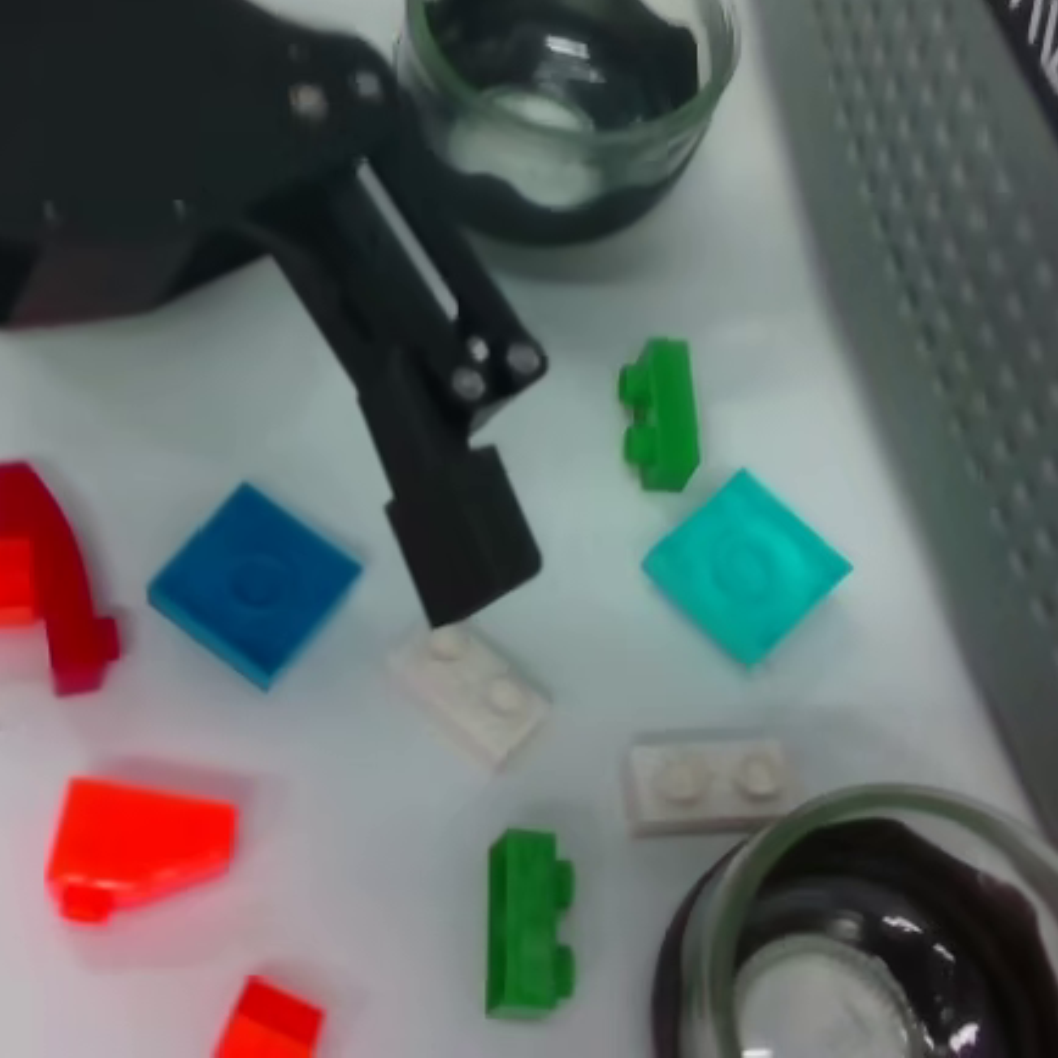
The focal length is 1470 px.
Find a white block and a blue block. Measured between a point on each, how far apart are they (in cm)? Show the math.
White block: pixel (466, 693), depth ≈ 30.5 cm
Blue block: pixel (254, 581), depth ≈ 30.0 cm
Difference in the image plane ≈ 4.9 cm
Depth difference = 30.5 - 30.0 = 0.5 cm
Distance = √(difference in the image plane² + depth difference²) = √(4.9² + 0.5²) = 4.9 cm
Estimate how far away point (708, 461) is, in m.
0.340
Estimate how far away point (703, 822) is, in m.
0.295
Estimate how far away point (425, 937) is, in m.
0.284
